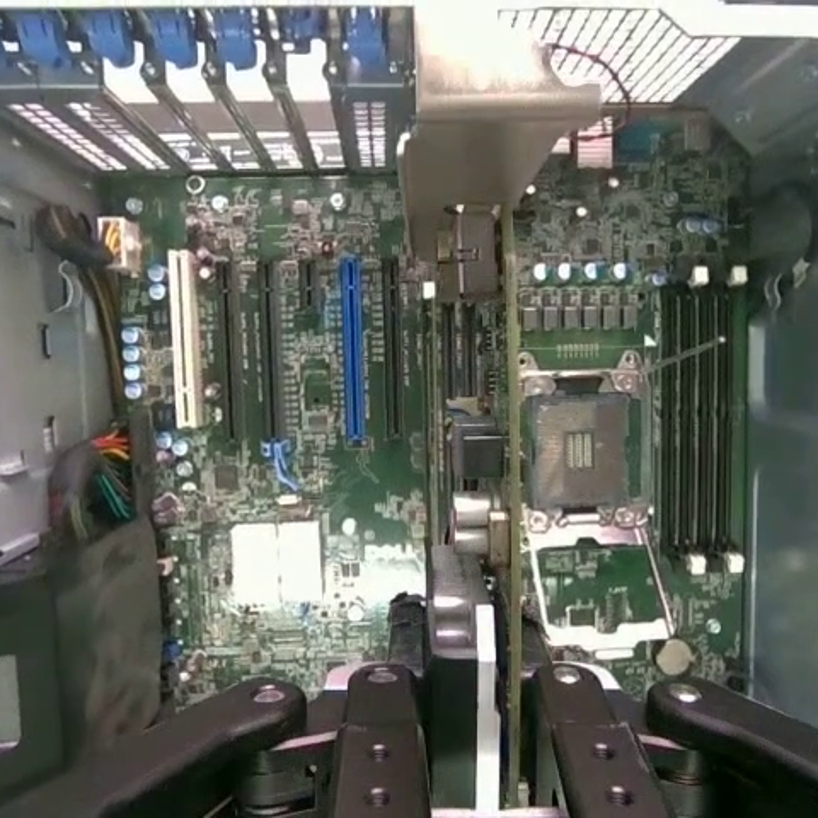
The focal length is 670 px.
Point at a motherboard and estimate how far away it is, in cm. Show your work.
Pixel: (299, 367)
Edge pixels: (157, 455), (737, 403)
Size in the image = √((737 − 157)² + (455 − 403)²) = 582 px
Real size ≈ 29.8 cm
Depth = focal length × real size ÷ size in the image = 670 × 29.8 ÷ 582 = 34.3 cm
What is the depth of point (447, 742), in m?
0.11
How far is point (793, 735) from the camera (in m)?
0.09
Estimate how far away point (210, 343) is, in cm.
33.6
